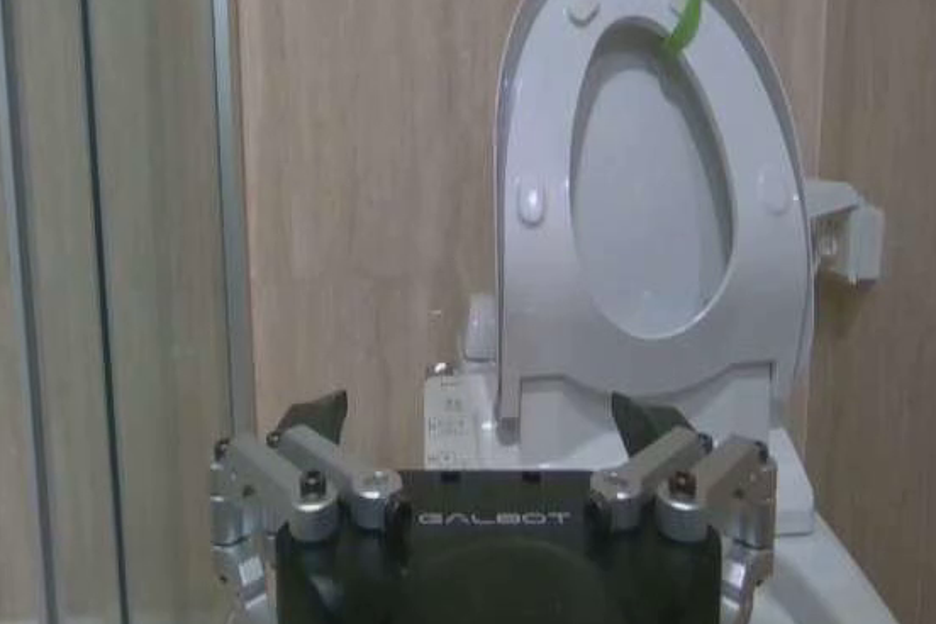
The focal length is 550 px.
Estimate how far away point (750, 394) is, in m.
0.71
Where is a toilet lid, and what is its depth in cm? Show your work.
Pixel: (655, 261)
Endpoints: (497, 175), (799, 167)
Span in pixels = sqrt((799 - 497)^2 + (175 - 167)^2) = 302 px
True span: about 37.4 cm
Depth = focal length * true span / span in pixels = 550 * 37.4 / 302 = 68.1 cm
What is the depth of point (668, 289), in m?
0.73
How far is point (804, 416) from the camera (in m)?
1.00
